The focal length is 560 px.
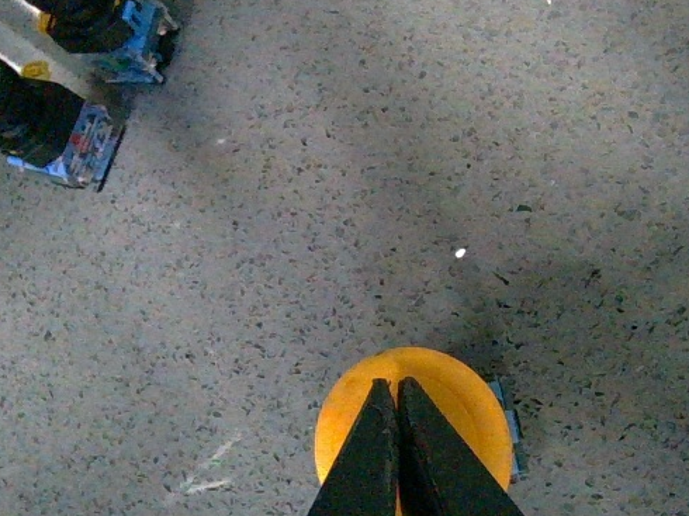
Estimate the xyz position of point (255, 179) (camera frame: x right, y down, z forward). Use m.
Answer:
(-0.038, -0.034, 0.241)

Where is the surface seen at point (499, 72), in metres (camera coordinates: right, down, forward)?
(0.061, -0.073, 0.220)

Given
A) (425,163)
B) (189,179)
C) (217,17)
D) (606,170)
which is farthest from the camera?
(217,17)

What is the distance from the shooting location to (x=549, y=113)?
0.688ft

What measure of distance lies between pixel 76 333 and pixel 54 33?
0.446ft

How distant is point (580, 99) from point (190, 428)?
194mm

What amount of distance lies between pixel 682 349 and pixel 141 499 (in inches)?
7.96

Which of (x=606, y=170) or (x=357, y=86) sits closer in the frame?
(x=606, y=170)

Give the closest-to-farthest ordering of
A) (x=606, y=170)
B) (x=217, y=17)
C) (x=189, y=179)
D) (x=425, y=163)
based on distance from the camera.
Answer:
(x=606, y=170) < (x=425, y=163) < (x=189, y=179) < (x=217, y=17)

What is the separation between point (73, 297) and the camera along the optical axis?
0.253m

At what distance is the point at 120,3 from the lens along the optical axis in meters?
0.250

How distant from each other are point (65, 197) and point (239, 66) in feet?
0.347

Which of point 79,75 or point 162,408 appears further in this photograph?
point 79,75

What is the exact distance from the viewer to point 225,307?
22.7cm

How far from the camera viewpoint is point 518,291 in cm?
19.5

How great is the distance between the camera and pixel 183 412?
0.723ft

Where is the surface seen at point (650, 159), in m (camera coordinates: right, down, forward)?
(0.107, -0.034, 0.194)

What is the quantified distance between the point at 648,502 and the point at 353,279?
12.1cm

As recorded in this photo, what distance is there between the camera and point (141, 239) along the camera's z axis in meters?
0.250

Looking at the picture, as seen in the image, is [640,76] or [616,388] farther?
[640,76]

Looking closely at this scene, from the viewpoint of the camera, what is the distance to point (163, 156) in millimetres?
260

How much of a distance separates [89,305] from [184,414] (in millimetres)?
71

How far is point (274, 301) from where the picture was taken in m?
0.222
